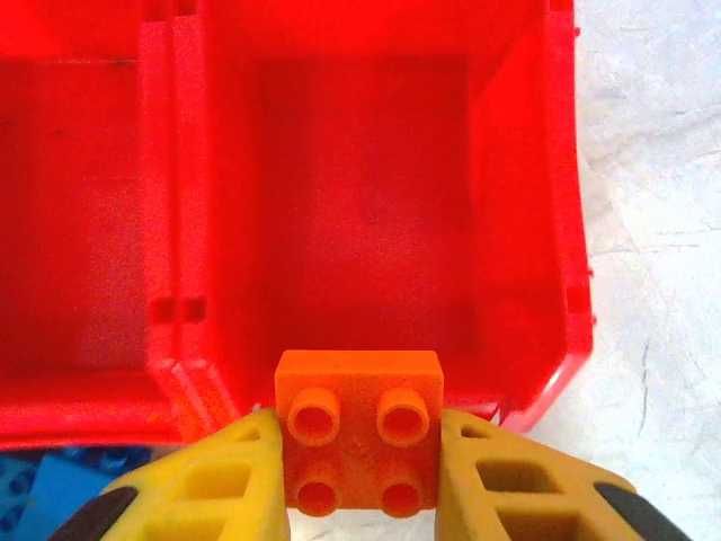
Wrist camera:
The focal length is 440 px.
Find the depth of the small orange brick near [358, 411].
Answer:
8.1 centimetres, roughly.
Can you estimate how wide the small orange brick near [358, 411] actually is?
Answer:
The small orange brick near [358, 411]: about 2.8 centimetres.
